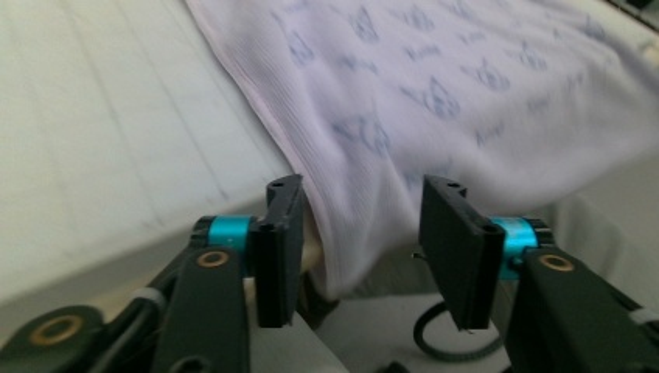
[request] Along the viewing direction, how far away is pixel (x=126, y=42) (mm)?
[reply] ~142 millimeters
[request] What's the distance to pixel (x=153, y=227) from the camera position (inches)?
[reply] ~3.9 inches
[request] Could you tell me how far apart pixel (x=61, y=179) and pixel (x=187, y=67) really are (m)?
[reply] ~0.067 meters
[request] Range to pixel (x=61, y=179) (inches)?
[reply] ~4.0 inches
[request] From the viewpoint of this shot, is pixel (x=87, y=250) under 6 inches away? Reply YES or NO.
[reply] YES
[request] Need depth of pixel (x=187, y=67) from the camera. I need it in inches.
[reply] ~5.6 inches
